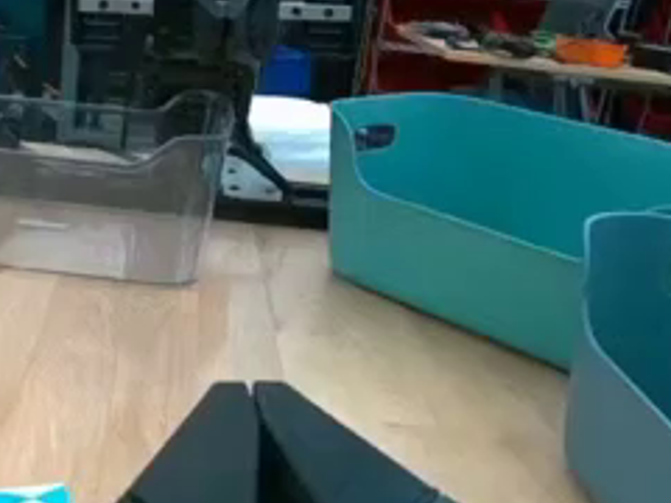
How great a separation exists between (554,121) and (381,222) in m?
0.175

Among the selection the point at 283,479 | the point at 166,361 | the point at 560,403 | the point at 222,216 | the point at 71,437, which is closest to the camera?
the point at 283,479

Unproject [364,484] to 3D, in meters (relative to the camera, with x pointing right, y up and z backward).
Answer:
(0.002, -0.020, -0.078)

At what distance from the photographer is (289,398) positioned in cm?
10.1

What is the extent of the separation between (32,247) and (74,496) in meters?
0.233

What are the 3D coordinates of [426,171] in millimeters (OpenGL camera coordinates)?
(66, 62, -731)

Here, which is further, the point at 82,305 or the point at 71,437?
the point at 82,305

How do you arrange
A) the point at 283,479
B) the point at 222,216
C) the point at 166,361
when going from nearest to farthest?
the point at 283,479, the point at 166,361, the point at 222,216

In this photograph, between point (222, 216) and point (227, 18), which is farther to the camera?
point (222, 216)

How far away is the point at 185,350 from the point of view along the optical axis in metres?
0.509

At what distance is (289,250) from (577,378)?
0.978 feet

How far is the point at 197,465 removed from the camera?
0.260ft

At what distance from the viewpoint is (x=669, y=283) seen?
1.582 ft

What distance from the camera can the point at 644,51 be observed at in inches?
124.24

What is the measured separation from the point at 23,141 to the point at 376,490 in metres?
0.548

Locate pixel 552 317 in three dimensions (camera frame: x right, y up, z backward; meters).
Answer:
(0.120, -0.038, -0.555)

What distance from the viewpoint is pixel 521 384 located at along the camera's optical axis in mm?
547

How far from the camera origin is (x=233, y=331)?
54.5 centimetres

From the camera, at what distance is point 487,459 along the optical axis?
461 millimetres

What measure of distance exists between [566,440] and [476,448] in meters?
0.041

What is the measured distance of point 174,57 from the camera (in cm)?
54.4

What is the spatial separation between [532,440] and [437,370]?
0.077 m
